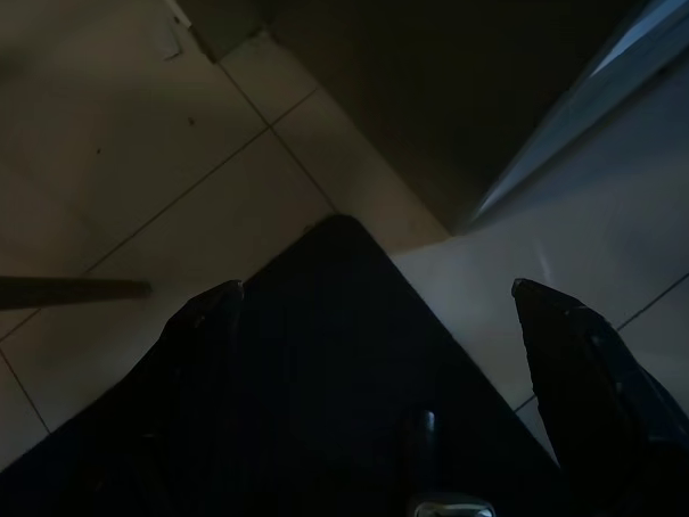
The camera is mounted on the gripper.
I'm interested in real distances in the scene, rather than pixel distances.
1. Now find how far the spot at column 398, row 179 is from the spot at column 582, row 328.
67.7 centimetres.
2. Now find how far the spot at column 518, row 247 is from the spot at column 25, row 378.
83.2 centimetres.
3. Now find how far the spot at column 344, row 136 is from the spot at column 432, row 318.
33.4 centimetres.
4. Along the viewing direction, how far away is the spot at column 518, row 247?
68.8 centimetres.
5. Estimate the distance from the camera to the spot at column 582, row 328.
8.0 centimetres.
6. Say the depth of the spot at column 25, row 378.
76.3 centimetres.
7. So how far away from us is the spot at column 606, row 54 in this picture?
22.7 centimetres.
